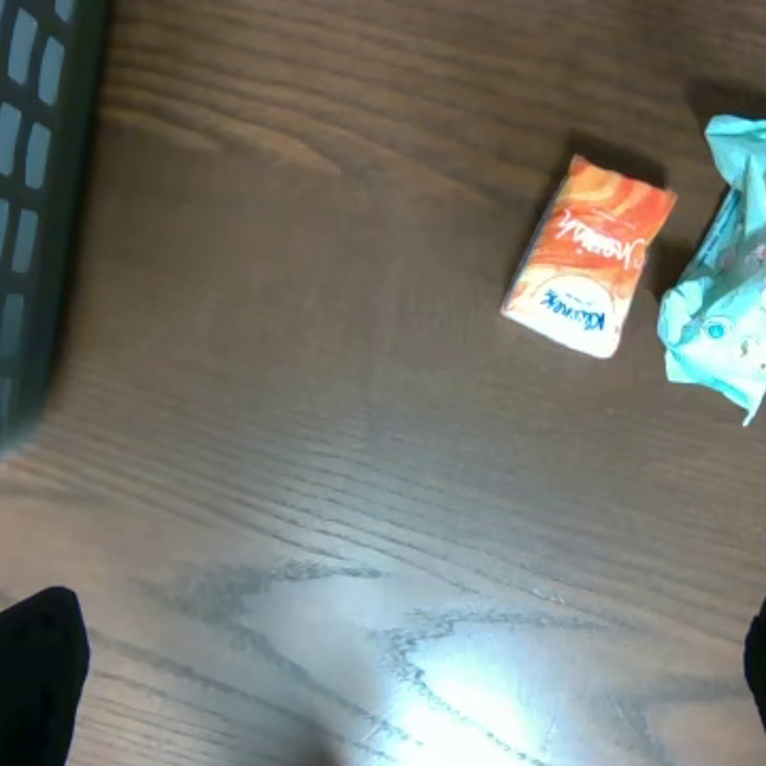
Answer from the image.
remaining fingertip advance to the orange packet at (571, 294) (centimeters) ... 20.3
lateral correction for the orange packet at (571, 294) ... right
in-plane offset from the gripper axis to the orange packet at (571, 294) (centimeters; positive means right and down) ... [6.5, 2.0]
